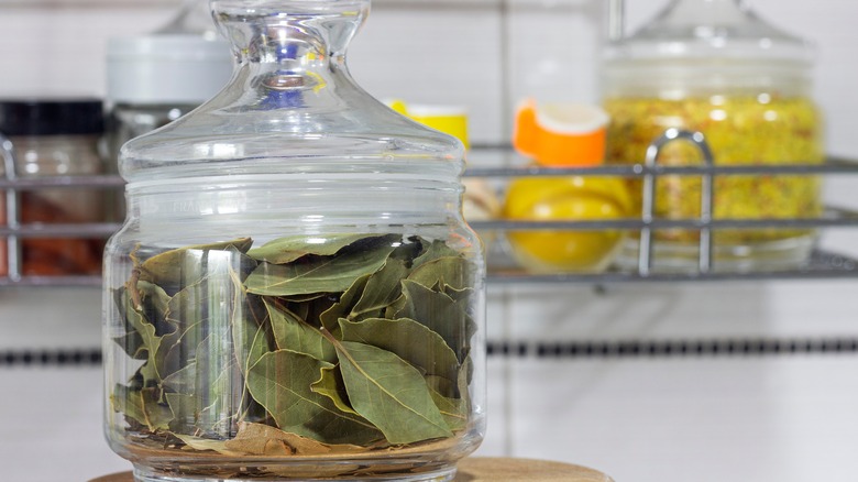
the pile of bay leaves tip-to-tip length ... 10.5 cm
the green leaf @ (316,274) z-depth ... 52.2 cm
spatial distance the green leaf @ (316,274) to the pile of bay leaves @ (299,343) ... 2.1 cm
